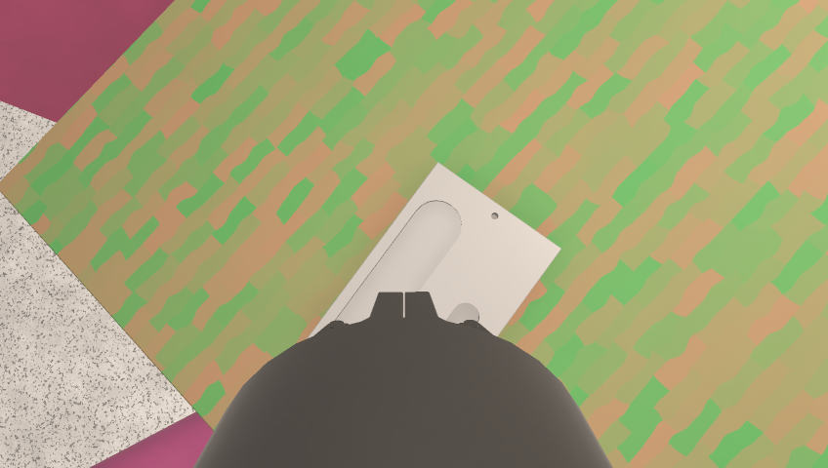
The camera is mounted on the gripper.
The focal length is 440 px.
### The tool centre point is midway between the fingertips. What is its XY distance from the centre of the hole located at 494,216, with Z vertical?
~7.2 cm.

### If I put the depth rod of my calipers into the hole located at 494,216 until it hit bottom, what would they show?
~0.9 cm.

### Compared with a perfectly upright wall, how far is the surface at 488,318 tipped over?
~90°.

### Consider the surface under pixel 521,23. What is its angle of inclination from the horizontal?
~0°.

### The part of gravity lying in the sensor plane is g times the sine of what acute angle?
~8°.

